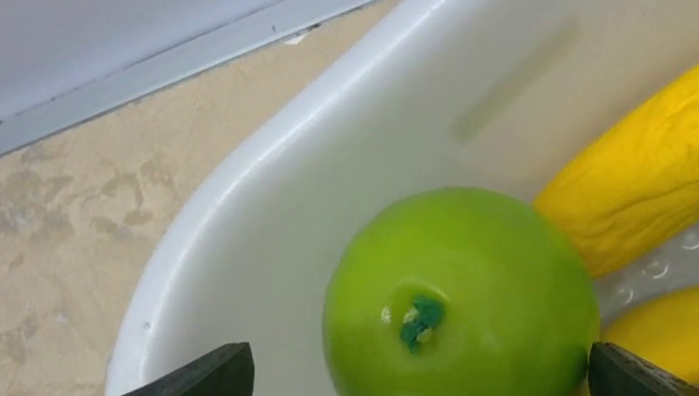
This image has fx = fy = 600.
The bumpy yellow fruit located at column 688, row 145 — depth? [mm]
190 millimeters
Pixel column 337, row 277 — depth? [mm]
145 millimeters
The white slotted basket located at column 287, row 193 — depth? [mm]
146 millimeters
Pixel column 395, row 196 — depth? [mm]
171 millimeters
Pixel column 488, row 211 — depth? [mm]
142 millimeters
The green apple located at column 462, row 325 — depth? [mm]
126 millimeters
